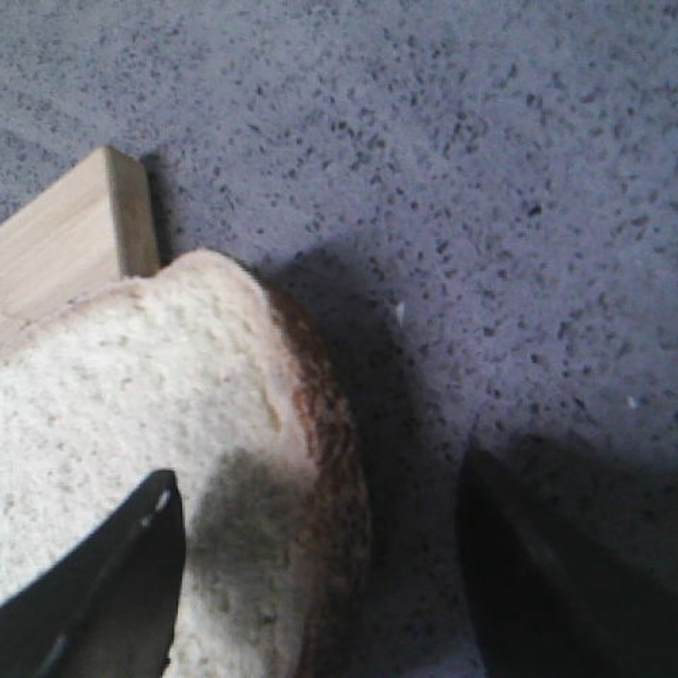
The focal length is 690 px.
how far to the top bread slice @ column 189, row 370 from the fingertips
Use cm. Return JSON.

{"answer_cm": 4}

